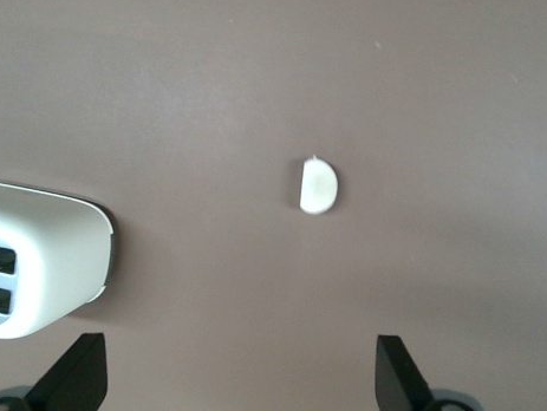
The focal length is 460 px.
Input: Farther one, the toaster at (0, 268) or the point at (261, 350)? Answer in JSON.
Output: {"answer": "point at (261, 350)"}
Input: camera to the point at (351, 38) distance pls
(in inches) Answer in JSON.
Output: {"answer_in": 21}
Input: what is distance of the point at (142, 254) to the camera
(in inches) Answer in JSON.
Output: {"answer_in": 23}
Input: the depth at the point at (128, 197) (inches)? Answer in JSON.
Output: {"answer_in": 23}
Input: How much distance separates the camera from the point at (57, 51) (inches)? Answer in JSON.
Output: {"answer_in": 23}
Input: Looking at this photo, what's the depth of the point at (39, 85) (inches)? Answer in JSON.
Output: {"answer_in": 23}
